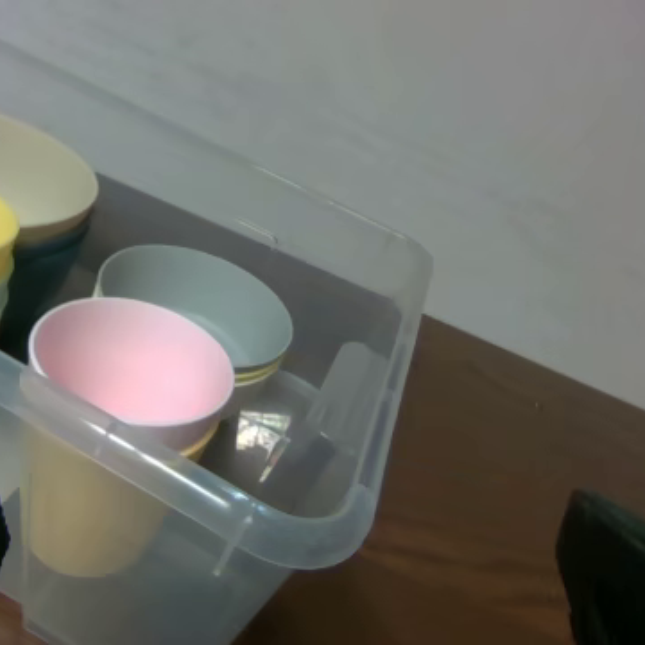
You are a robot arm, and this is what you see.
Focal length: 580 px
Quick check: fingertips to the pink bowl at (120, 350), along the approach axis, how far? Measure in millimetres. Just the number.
131
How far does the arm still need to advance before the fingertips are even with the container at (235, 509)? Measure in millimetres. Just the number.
31
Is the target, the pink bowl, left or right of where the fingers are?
left
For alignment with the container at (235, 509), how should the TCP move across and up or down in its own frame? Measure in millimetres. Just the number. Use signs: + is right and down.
[-8, 24]
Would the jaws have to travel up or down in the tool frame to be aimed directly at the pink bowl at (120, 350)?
down
